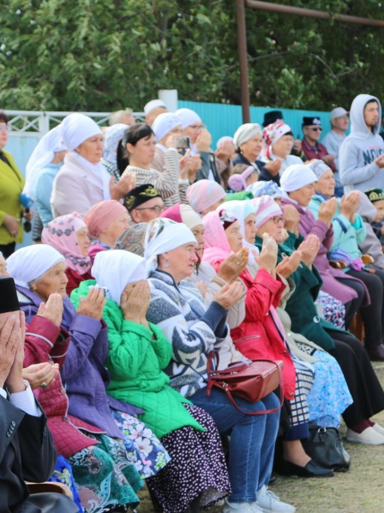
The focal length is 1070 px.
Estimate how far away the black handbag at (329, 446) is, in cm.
604.7
